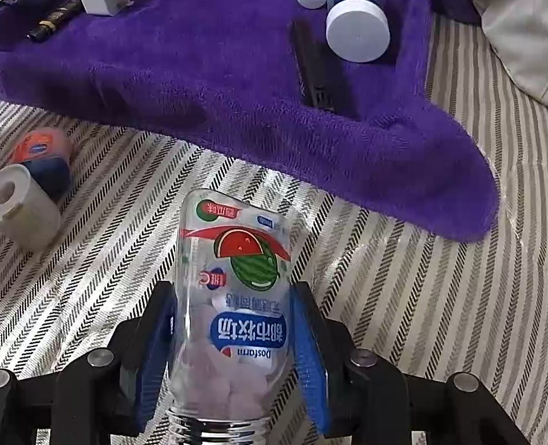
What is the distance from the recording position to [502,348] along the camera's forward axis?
4.59 inches

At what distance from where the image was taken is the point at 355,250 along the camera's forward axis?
0.138m

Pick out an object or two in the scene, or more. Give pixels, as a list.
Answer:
- glossy clear plastic bottle [234,316]

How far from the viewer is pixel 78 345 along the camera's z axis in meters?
0.117

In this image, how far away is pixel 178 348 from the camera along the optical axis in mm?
95

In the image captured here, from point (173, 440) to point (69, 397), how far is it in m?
0.045

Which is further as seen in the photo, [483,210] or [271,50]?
[271,50]

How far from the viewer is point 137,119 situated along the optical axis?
157 millimetres

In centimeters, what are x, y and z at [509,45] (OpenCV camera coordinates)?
(16.5, -11.4, 17.6)

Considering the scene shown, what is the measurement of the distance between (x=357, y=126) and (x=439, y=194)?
4.4 centimetres

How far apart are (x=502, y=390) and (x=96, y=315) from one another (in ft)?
0.549

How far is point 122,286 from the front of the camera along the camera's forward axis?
0.129 m

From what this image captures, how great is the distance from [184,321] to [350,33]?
16.3 cm

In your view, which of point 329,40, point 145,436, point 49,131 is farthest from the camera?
point 329,40

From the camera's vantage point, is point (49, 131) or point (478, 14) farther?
point (478, 14)

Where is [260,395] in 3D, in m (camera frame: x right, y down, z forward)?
(-0.003, 0.051, 0.095)

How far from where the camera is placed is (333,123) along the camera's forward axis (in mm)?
118

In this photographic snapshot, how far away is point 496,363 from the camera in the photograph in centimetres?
11.4
